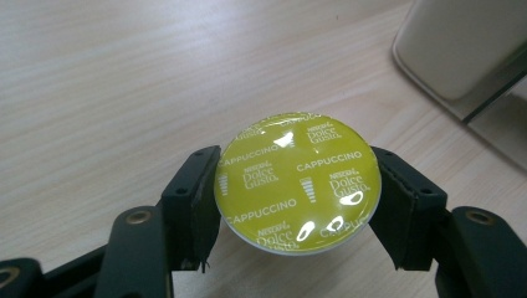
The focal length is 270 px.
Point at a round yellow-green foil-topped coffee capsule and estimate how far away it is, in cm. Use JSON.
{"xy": [297, 184], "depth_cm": 7.8}
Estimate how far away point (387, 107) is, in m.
0.17
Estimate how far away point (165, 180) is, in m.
0.14
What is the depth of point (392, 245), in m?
0.08
